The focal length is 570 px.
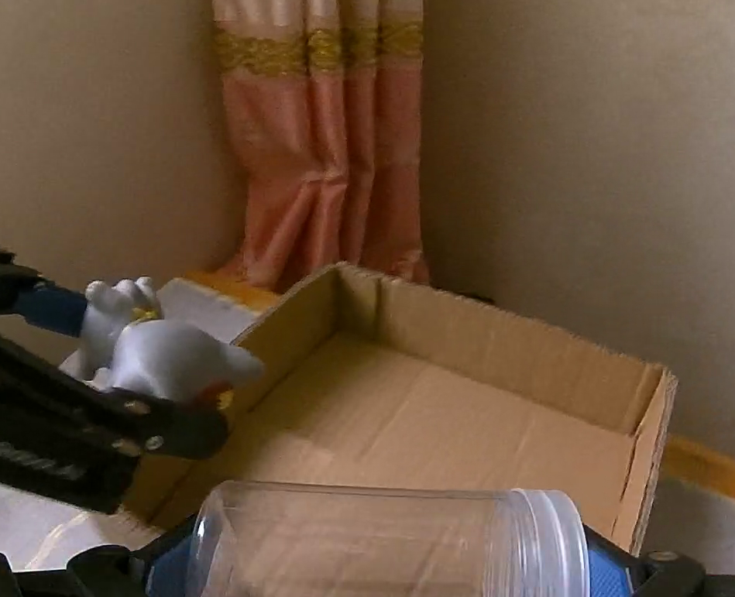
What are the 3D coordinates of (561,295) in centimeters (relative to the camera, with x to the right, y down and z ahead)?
(32.0, -1.1, 92.3)

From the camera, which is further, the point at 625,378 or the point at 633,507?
the point at 625,378

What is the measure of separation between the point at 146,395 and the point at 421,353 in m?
0.276

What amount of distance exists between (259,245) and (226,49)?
27.3 cm

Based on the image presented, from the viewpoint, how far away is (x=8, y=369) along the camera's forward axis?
0.125 meters

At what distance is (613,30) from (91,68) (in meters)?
0.658

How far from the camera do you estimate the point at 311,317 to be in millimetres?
409

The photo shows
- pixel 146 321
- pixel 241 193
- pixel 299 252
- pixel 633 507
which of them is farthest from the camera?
pixel 241 193

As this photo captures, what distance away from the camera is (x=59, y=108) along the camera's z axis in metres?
0.543

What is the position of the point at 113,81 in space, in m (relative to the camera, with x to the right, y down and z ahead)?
(-0.289, -0.258, 0.586)

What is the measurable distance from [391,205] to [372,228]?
4.0cm

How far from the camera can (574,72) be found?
0.747 metres

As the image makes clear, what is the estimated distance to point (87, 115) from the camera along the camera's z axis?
57.5 cm

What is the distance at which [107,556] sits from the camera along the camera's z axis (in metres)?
0.088

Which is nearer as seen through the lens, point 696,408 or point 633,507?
point 633,507

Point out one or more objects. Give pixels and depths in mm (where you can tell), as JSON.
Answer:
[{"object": "clear plastic jar", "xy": [389, 577]}, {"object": "cat", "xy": [162, 343], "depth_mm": 193}, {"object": "box", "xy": [455, 399], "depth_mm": 392}]

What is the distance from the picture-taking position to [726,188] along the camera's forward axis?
2.233ft

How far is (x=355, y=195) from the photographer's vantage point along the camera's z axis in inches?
28.65
